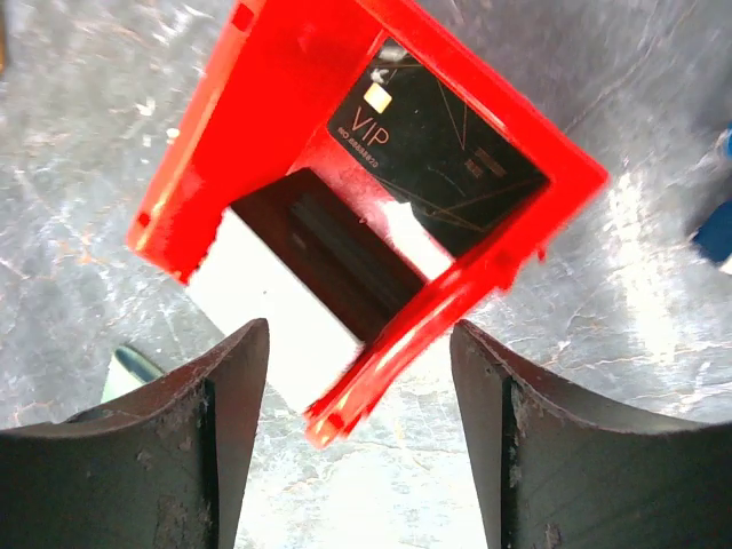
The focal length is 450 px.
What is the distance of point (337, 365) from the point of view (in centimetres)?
19.5

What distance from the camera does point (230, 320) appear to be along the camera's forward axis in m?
0.213

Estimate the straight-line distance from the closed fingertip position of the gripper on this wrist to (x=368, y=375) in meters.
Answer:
0.020

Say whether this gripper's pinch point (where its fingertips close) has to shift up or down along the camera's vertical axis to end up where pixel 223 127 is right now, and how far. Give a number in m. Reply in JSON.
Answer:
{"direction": "up", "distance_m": 0.074}

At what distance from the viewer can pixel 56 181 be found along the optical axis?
12.50 inches

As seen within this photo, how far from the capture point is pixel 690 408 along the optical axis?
19.3 centimetres

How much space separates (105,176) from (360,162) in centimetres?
18.7

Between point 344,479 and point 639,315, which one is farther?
point 344,479

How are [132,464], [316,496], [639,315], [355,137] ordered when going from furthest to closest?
[316,496]
[355,137]
[639,315]
[132,464]

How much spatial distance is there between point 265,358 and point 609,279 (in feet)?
0.481

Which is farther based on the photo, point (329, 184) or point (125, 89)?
point (125, 89)

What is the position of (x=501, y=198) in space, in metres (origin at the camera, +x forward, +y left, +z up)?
(0.199, -0.061, 0.035)

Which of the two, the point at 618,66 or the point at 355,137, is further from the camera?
the point at 355,137

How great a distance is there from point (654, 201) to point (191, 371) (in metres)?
0.179

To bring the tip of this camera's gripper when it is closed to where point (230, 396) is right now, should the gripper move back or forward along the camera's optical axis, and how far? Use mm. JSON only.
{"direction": "back", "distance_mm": 43}

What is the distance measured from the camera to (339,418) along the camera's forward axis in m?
0.167

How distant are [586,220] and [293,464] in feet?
0.776

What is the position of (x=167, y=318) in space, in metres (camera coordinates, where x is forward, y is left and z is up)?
(0.311, 0.137, -0.029)

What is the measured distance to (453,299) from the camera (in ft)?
0.438

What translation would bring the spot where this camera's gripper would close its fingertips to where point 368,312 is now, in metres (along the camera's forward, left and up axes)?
(0.049, -0.004, 0.001)

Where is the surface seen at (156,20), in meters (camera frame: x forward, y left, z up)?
(0.245, 0.115, 0.142)

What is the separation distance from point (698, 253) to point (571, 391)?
0.433 ft

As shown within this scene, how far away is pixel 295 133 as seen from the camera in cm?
21.0

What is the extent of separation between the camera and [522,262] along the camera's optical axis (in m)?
0.123

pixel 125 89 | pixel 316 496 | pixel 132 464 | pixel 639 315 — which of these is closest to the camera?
pixel 132 464

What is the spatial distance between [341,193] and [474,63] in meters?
0.123

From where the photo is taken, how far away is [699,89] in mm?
161
